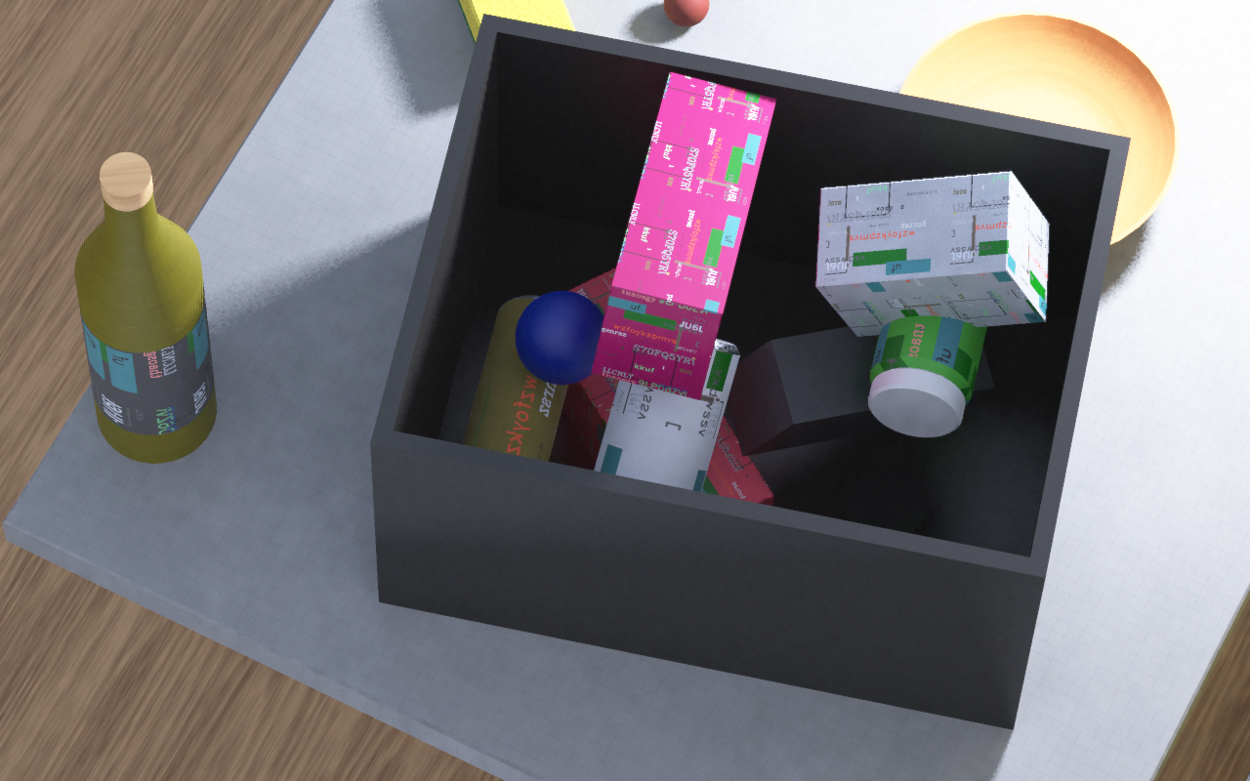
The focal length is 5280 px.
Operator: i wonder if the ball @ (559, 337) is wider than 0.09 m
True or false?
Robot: false
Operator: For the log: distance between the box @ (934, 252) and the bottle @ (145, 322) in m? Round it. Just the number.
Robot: 0.5
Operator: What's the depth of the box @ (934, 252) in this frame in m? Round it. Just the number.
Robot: 3.1
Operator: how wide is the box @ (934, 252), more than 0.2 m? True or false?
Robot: false
